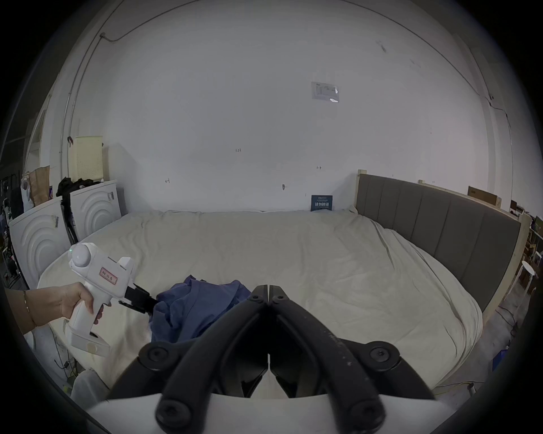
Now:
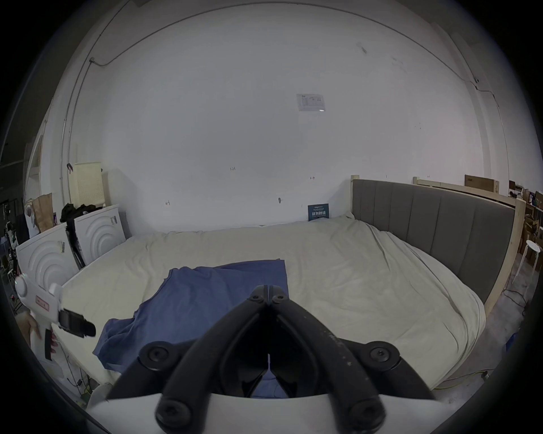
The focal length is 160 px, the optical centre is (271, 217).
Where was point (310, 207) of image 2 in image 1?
[313, 197]
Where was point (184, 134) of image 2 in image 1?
[191, 111]
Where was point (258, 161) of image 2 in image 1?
[265, 145]
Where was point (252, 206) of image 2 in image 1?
[254, 190]
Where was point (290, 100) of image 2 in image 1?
[304, 88]
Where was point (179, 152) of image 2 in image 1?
[183, 130]
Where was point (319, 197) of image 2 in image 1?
[324, 188]
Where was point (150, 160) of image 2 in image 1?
[153, 137]
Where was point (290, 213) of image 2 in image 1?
[292, 201]
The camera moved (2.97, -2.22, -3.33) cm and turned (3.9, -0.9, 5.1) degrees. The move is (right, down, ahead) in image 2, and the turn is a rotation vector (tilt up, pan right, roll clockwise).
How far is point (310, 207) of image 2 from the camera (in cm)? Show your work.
Same point in image 1: (313, 197)
Lens distortion: small
Corrected for the turn = (313, 197) rotated by (-3.9, 0.9, -5.1) degrees = (314, 204)
Disparity in x = 314 - 310 = 4 px, too small to triangulate
Depth by eye ~ 125.7 cm
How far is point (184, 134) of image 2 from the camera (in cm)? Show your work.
Same point in image 1: (191, 111)
Lens distortion: too large to triangulate
Depth by eye ~ 108.9 cm
